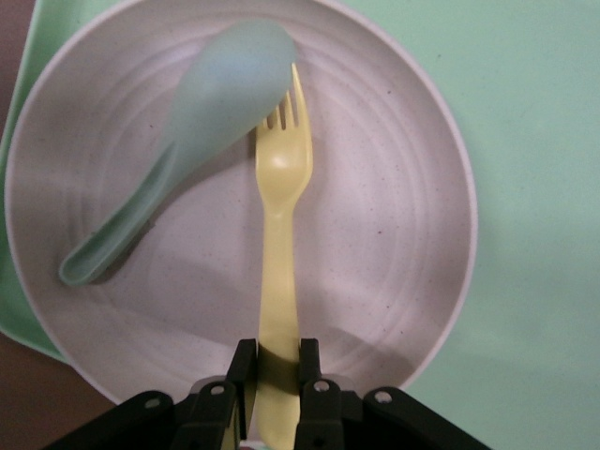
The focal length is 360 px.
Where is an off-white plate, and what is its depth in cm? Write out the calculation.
Pixel: (386, 222)
Opposite edges: (7, 205), (473, 188)
Size in the image = √((473 − 7)² + (205 − 188)²) = 466 px
Physical size ≈ 20.3 cm
Distance = focal length × physical size / size in the image = 360 × 20.3 / 466 = 15.7 cm
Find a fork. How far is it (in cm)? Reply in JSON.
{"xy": [284, 141], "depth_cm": 15.8}
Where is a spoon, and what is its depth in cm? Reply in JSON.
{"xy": [238, 79], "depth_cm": 15.0}
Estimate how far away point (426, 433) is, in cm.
9.2
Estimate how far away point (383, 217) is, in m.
0.170
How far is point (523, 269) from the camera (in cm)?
17.1
